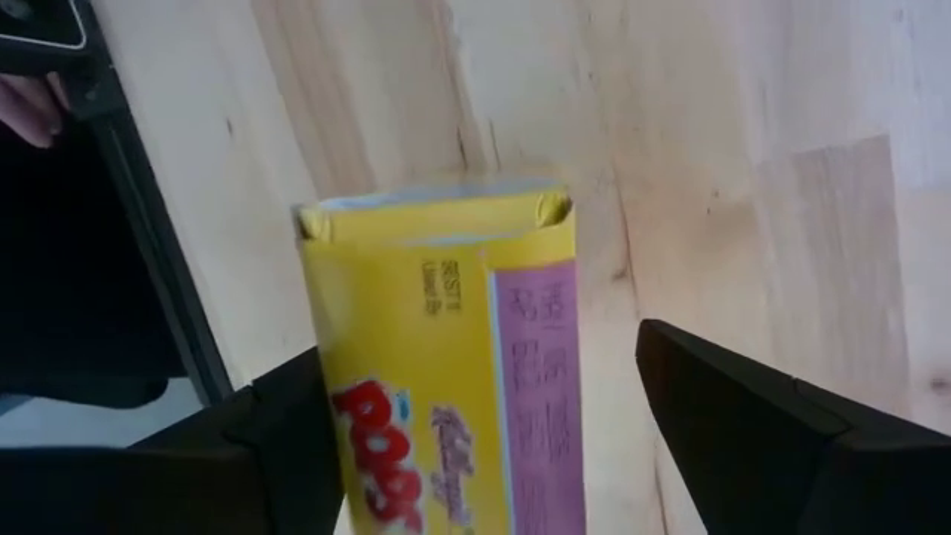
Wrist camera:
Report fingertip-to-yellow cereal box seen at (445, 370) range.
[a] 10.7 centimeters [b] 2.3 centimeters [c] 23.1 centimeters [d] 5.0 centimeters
d
